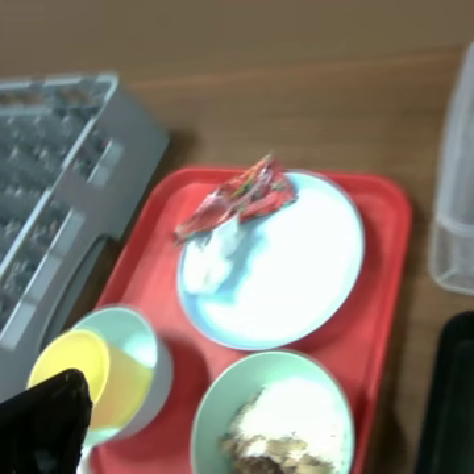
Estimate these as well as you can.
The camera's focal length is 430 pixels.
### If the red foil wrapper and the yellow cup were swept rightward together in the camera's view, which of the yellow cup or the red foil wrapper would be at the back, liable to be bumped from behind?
The yellow cup.

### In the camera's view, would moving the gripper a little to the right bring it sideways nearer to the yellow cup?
No.

